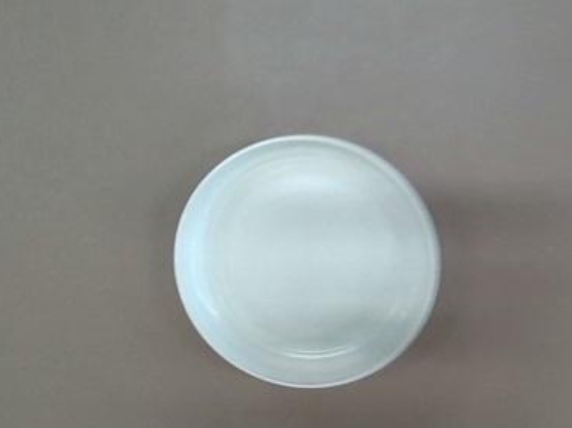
**Give your best guess for how wide the beige plate near column 309, row 260 is.**
About 20.2 cm

